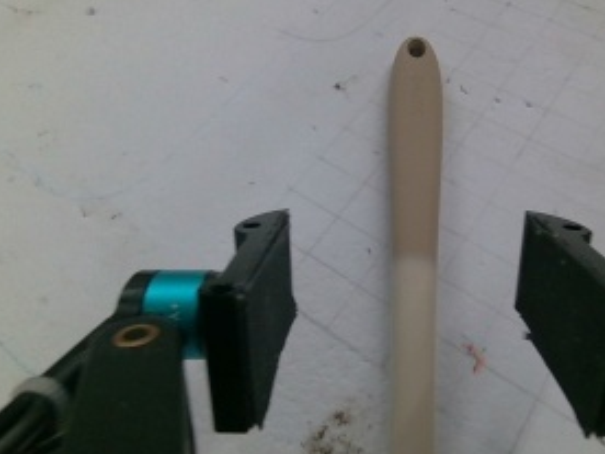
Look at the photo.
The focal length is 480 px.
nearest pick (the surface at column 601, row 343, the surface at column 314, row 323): The surface at column 601, row 343
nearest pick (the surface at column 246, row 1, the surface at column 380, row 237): The surface at column 380, row 237
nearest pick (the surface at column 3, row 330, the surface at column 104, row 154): The surface at column 3, row 330
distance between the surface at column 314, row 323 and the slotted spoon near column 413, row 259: 4 cm
